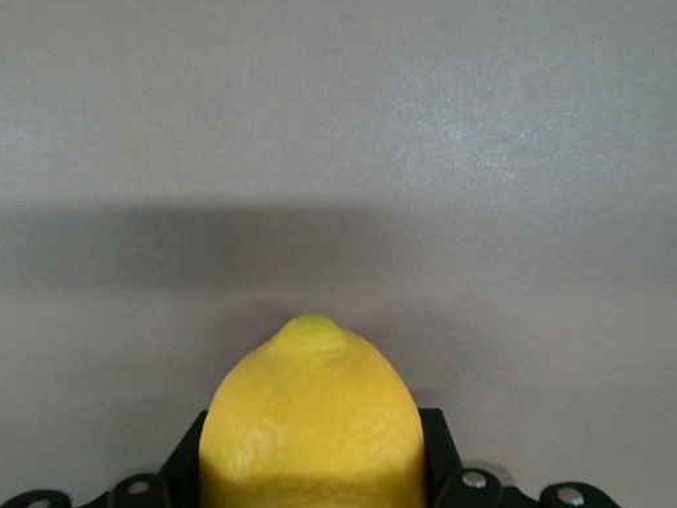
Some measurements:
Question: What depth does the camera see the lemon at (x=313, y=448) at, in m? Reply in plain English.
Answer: In camera coordinates, the lemon at (x=313, y=448) has a depth of 0.125 m.

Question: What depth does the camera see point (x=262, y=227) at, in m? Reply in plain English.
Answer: In camera coordinates, point (x=262, y=227) has a depth of 0.173 m.

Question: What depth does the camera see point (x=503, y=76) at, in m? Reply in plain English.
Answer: In camera coordinates, point (x=503, y=76) has a depth of 0.163 m.

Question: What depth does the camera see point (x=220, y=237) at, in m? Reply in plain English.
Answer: In camera coordinates, point (x=220, y=237) has a depth of 0.174 m.

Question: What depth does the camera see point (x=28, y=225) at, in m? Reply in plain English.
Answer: In camera coordinates, point (x=28, y=225) has a depth of 0.176 m.

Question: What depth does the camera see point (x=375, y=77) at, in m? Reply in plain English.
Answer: In camera coordinates, point (x=375, y=77) has a depth of 0.164 m.

